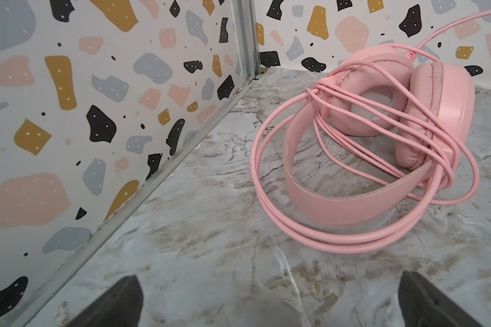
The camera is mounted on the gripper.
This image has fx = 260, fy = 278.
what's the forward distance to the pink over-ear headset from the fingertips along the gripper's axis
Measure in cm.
14.2
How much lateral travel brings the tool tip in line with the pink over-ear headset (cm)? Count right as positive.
13.4
